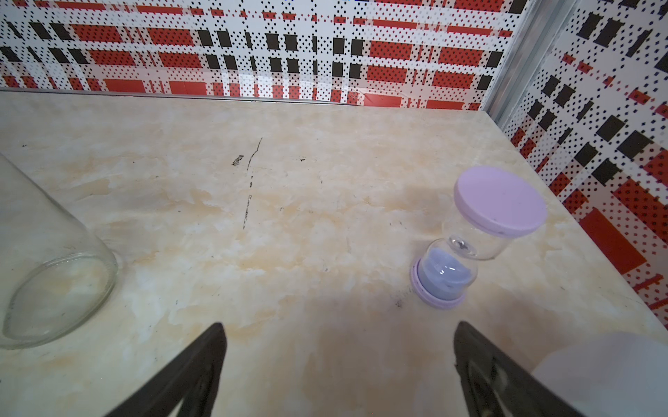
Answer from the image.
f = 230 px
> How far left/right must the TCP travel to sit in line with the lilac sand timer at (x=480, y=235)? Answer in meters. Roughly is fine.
right 0.08m
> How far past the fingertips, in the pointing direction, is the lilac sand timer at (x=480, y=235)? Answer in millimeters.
about 49mm
